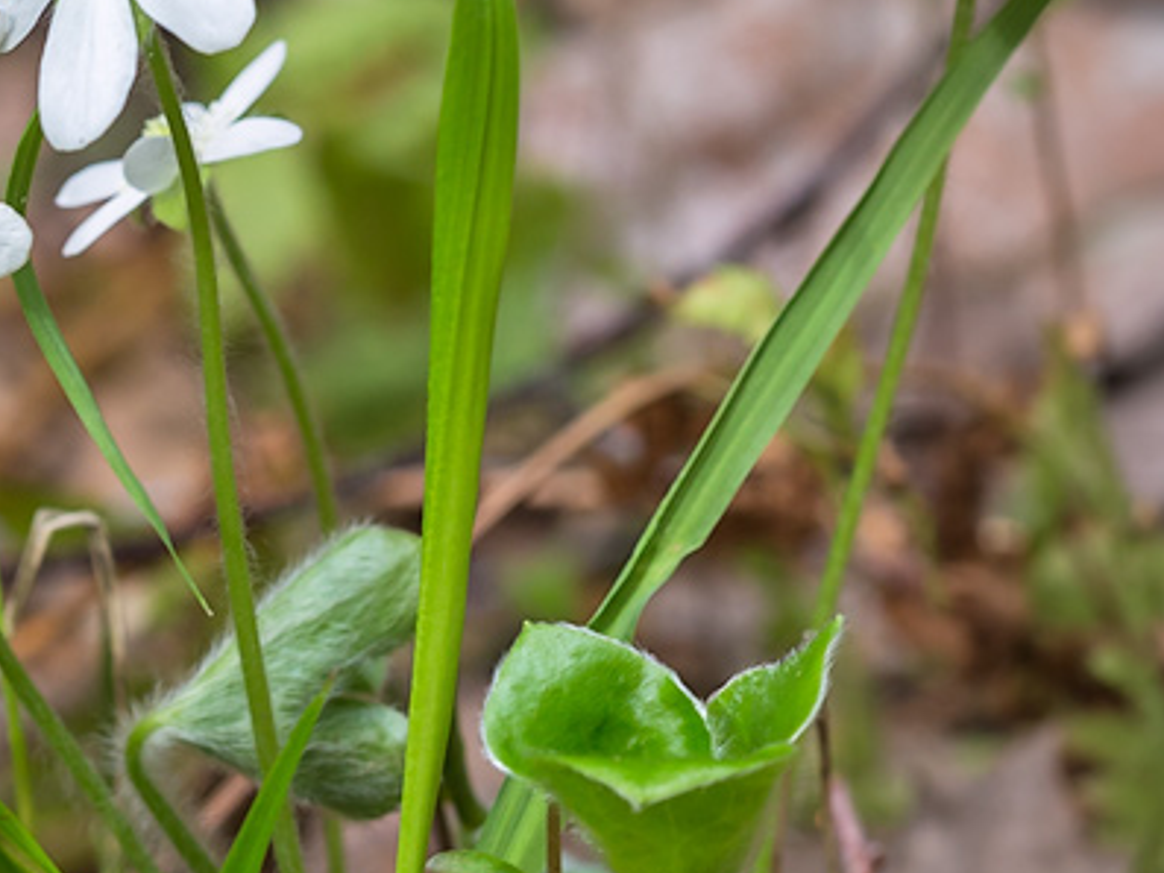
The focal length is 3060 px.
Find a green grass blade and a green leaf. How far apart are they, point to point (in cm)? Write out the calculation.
Green grass blade: at (807, 341), depth ≈ 15.9 cm
Green leaf: at (655, 757), depth ≈ 14.8 cm
Difference across the image ≈ 2.2 cm
Depth difference = 15.9 - 14.8 = 1.1 cm
Distance = sqrt(difference across the image^2 + depth difference^2) = sqrt(2.2^2 + 1.1^2) = 2.5 cm
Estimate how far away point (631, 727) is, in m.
0.15
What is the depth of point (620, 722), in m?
0.15
